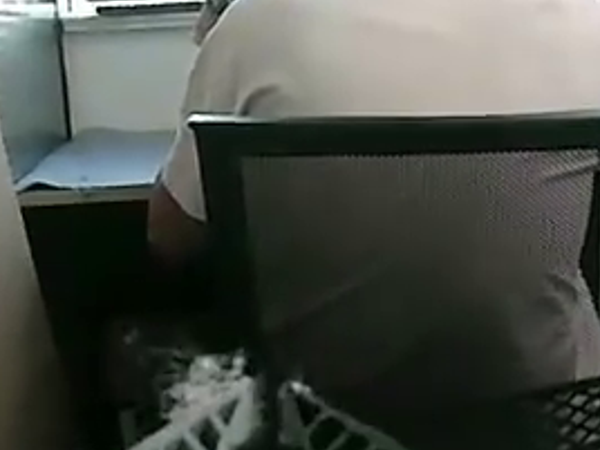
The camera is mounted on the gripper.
* **which nearer the surface at (406, 48) or the surface at (32, 16):** the surface at (406, 48)
* **the surface at (560, 153) observed depth:** 84.7 centimetres
* **distant one of the surface at (240, 90), the surface at (99, 25):** the surface at (99, 25)
* **d_depth(the surface at (101, 363), the surface at (408, 41)):** 74.6 centimetres
* **direct distance the surface at (99, 25)–the surface at (408, 41):** 129.0 centimetres
* **true distance the surface at (32, 16) to the surface at (560, 153):** 128.8 centimetres
